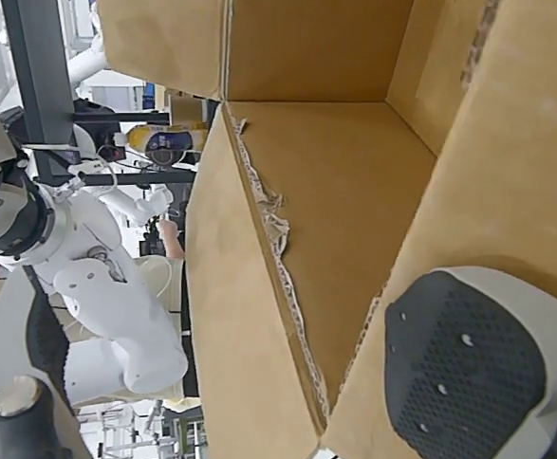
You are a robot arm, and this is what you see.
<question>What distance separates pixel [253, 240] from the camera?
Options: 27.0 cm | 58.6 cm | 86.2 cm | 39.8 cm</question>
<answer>27.0 cm</answer>
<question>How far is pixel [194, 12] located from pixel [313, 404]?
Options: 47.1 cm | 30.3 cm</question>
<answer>30.3 cm</answer>
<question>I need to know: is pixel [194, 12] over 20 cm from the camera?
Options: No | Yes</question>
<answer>Yes</answer>
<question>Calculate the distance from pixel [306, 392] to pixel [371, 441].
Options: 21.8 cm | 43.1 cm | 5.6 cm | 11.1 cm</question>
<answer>5.6 cm</answer>
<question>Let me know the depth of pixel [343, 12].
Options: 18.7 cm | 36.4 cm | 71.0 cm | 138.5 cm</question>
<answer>36.4 cm</answer>
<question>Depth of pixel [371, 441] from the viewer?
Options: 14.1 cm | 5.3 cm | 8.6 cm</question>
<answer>14.1 cm</answer>
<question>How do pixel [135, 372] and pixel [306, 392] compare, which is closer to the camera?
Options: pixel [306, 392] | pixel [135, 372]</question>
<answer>pixel [306, 392]</answer>
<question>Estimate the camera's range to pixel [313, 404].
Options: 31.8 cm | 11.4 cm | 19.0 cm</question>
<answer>19.0 cm</answer>
